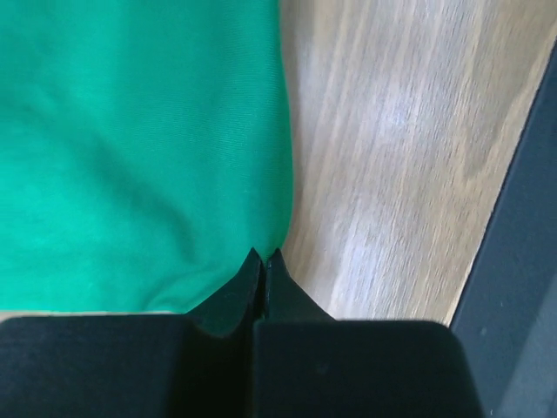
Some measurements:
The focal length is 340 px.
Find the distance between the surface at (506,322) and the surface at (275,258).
13.5 cm or so.
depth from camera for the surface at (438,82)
Its depth is about 15.7 cm.
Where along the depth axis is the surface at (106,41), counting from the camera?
Around 15.3 cm.
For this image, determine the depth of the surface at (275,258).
Estimated at 13.2 cm.
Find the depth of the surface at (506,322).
The depth is 17.8 cm.
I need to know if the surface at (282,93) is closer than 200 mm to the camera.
Yes
